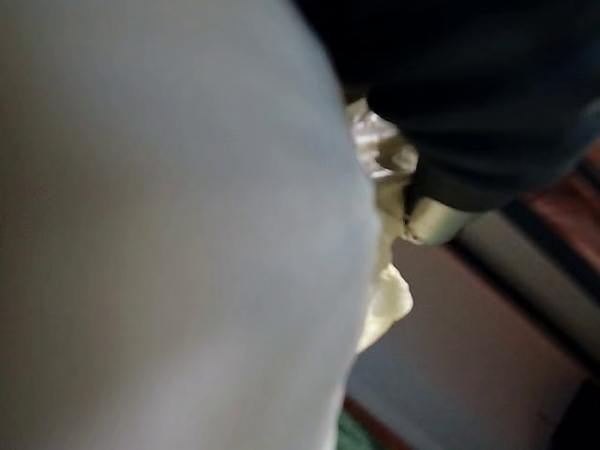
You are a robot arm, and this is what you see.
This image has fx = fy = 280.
**Question:** Is the surface at x=277, y=49 less than 0.14m out from the lens?
**Answer:** yes

**Question:** What's the depth to the surface at x=209, y=350, in m? Tell me briefly.
**Answer:** Depth: 0.036m.

**Question:** distance the surface at x=299, y=271 and the surface at x=209, y=350
In m, please. Tell me briefly.
**Answer:** Around 0.031m.

**Question:** Work out how far the surface at x=299, y=271 is from the camera's viewpoint. In m, please. Tell me briefly.
**Answer:** Depth: 0.065m.

